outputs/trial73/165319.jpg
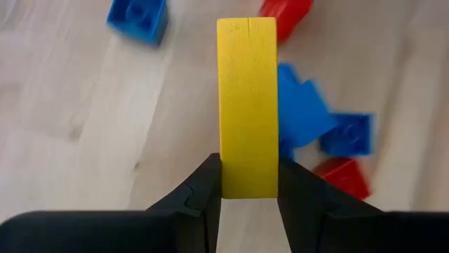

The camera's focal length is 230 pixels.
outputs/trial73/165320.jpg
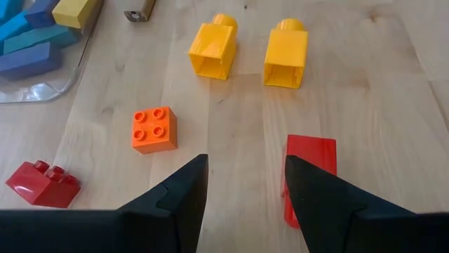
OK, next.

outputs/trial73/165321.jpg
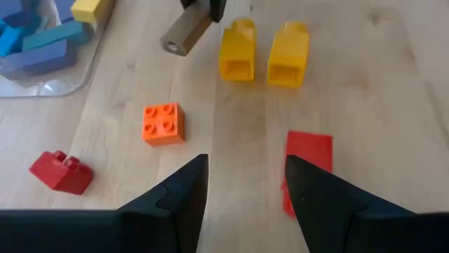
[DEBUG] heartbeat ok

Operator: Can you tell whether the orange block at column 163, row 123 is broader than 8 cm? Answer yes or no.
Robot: No
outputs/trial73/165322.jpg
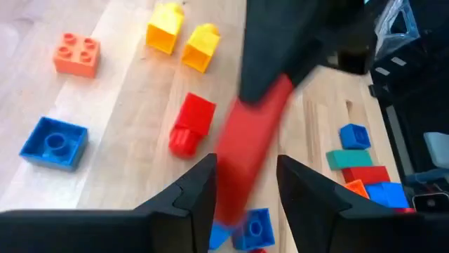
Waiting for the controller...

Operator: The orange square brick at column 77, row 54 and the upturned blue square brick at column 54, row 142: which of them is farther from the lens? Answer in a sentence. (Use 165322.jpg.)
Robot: Measured from the camera, the farther of the orange square brick at column 77, row 54 and the upturned blue square brick at column 54, row 142 is the orange square brick.
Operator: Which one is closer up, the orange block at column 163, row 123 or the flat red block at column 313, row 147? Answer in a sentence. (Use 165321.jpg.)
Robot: Depth-wise, of the orange block at column 163, row 123 and the flat red block at column 313, row 147, the nearer is the flat red block.
